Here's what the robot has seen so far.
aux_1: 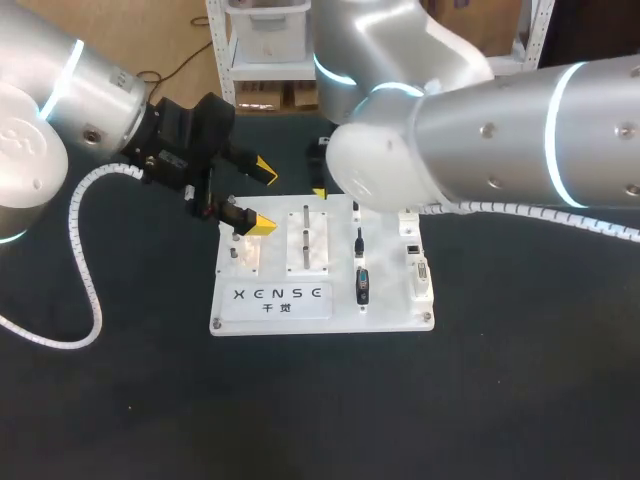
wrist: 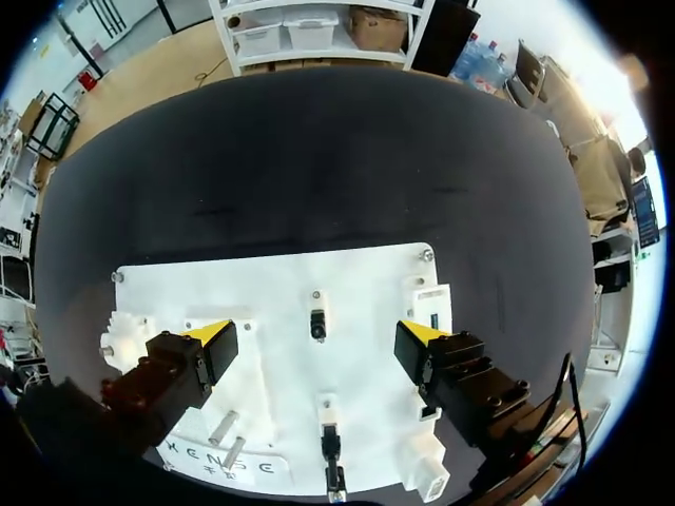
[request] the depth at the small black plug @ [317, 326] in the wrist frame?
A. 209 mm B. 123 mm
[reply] B.
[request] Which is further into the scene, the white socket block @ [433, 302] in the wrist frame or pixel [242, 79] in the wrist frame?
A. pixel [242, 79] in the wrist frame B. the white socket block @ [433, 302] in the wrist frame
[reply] A.
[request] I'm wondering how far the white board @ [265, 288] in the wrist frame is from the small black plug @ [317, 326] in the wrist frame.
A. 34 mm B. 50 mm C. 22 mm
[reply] B.
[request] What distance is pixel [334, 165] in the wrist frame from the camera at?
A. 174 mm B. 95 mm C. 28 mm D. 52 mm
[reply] A.
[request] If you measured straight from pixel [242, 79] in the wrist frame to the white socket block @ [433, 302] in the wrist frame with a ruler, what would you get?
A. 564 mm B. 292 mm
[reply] B.
